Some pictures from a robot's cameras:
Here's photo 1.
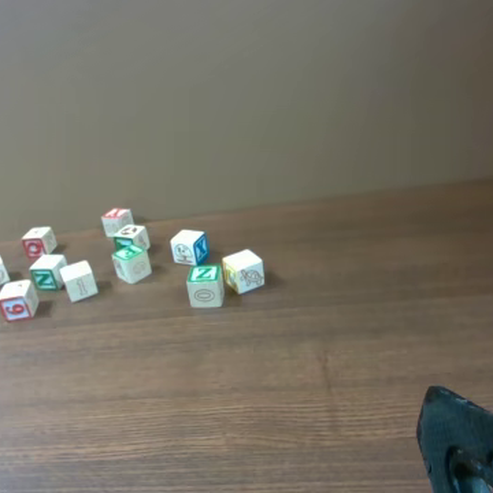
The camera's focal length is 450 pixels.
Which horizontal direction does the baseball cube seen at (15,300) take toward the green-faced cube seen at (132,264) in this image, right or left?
Right.
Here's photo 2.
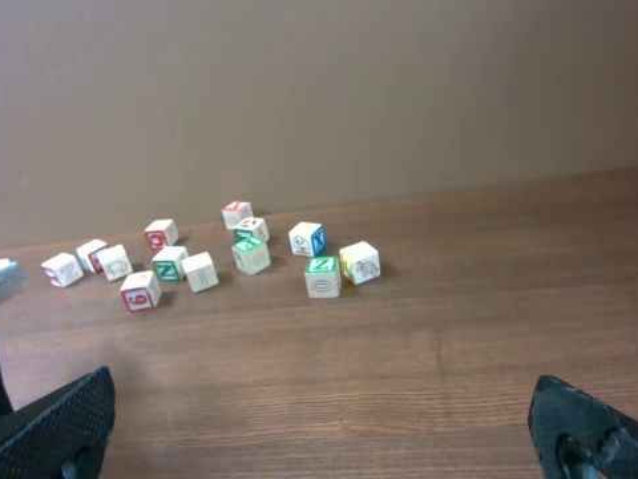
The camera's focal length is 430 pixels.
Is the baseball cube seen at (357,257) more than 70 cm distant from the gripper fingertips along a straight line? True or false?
False.
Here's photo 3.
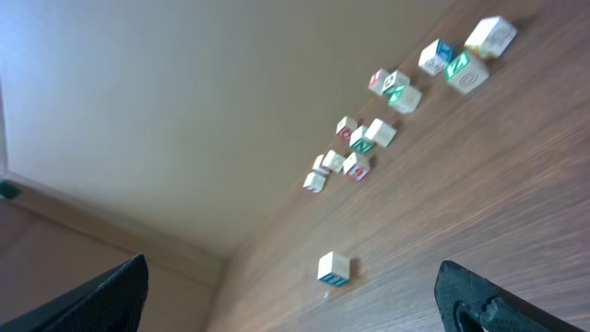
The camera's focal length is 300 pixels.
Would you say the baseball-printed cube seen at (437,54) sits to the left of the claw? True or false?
False.
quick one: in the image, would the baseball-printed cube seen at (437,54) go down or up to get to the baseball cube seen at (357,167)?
Down.
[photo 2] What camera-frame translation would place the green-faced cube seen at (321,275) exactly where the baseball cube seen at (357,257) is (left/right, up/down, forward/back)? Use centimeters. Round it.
Right 4 cm, up 2 cm, forward 1 cm.
